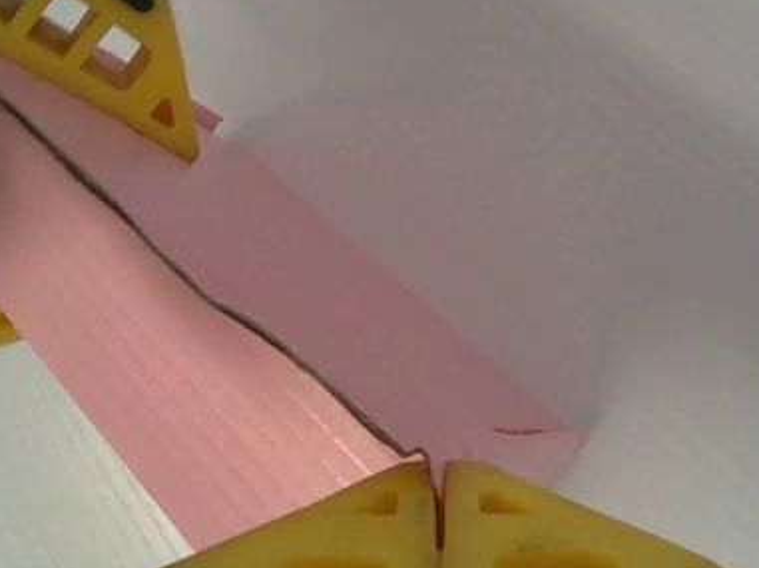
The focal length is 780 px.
[request] pointing line of jaws within 2.4 centimetres of the box near [154, 343]
Write 1 for yes and 0 for no.
[reply] 0
[request] How far ahead of the fingertips, in the direction they point, is the box near [154, 343]?
[reply] Counting only the direction the gripper points, the box near [154, 343] is ahead of the jaw tips by 3.1 centimetres.
